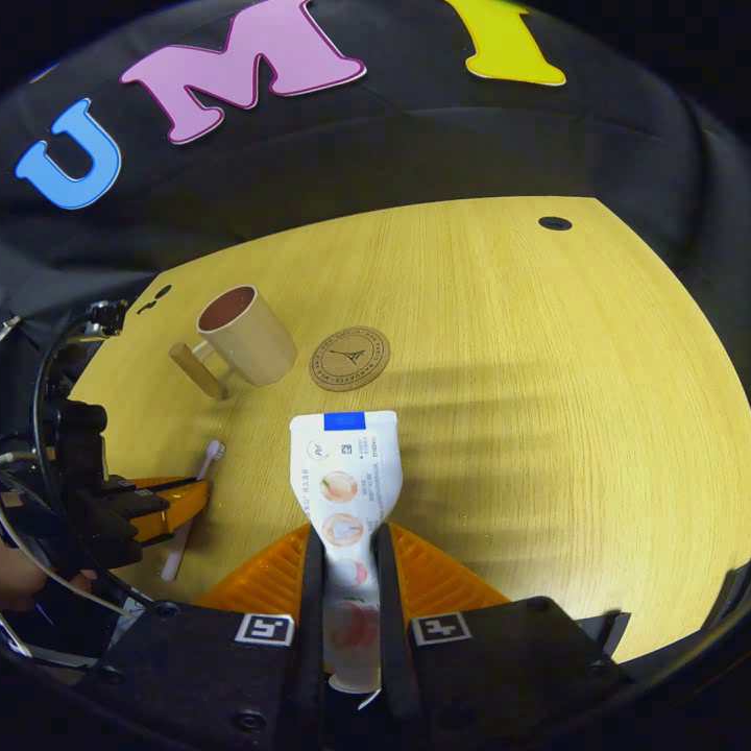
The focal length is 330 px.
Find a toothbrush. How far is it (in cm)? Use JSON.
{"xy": [178, 550], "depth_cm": 28.1}
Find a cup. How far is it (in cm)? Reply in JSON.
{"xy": [246, 333], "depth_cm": 33.9}
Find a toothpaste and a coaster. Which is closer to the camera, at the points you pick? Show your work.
Toothpaste: at (346, 479), depth ≈ 13.4 cm
Coaster: at (349, 359), depth ≈ 36.5 cm
Compare the depths: 13.4 < 36.5
Closer: toothpaste
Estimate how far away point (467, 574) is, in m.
0.092
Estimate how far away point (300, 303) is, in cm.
48.2
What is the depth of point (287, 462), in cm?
31.1
